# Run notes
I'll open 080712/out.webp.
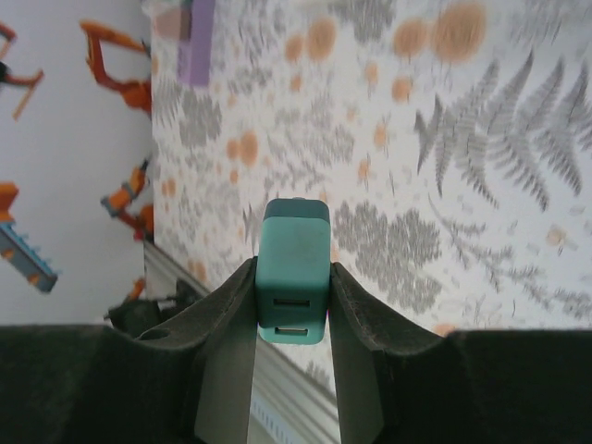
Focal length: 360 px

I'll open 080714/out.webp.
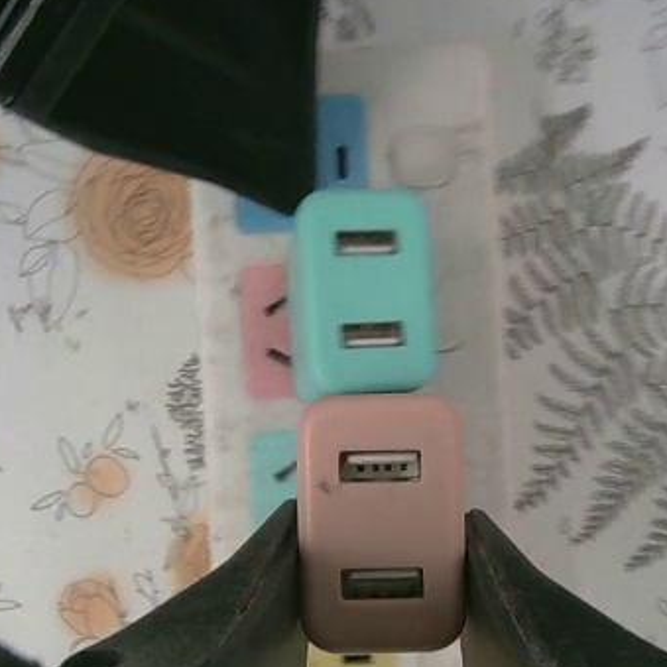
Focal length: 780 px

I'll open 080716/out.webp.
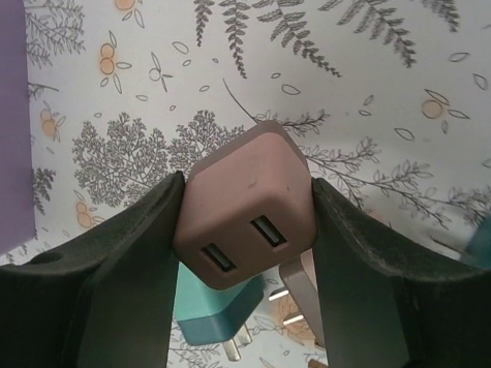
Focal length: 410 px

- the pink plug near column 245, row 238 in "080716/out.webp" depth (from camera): 11.6 cm
